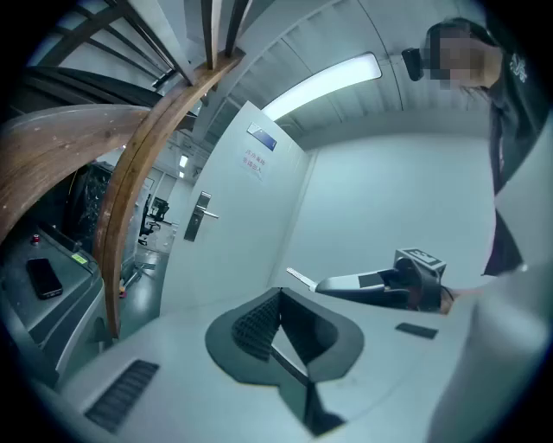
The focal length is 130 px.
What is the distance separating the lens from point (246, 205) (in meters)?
1.024

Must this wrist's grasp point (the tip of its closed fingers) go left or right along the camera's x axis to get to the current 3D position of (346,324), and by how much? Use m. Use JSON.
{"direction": "right", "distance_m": 0.028}

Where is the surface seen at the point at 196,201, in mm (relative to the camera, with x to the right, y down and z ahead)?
(-550, -140, 795)

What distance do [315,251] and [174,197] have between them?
5.453 m

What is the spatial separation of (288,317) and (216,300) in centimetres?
115.1

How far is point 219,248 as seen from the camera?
36.39 inches

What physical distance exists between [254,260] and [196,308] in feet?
2.078

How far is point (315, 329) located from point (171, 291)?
1.115 m

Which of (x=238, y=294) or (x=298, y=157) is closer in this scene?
(x=238, y=294)

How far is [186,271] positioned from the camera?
78.5cm

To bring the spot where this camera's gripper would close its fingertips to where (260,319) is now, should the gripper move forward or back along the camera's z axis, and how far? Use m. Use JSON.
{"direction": "back", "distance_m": 0.033}

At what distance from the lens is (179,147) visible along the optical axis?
273.6 centimetres

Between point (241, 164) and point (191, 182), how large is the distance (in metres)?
4.811

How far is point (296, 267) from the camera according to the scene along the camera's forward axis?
111.3cm

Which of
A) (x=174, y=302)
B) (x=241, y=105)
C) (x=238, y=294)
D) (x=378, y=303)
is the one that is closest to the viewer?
(x=378, y=303)

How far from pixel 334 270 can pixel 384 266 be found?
0.349 meters

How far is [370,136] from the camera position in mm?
995

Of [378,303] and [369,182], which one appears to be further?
[369,182]

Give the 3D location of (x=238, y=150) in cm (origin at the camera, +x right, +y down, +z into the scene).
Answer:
(-31.0, -55.1, 92.0)

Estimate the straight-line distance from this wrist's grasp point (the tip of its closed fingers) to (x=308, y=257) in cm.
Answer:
102.7

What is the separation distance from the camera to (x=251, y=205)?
1.047 m

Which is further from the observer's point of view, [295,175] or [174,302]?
[295,175]

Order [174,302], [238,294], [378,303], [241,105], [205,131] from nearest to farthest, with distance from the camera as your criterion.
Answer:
[378,303]
[174,302]
[238,294]
[241,105]
[205,131]

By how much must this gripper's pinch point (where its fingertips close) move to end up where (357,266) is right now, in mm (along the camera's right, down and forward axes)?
(550, 264, 702)

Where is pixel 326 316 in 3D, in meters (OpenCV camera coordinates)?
(0.028, 0.054, 0.063)

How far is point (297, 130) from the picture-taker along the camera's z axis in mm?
1633

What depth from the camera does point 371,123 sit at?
3.336 feet
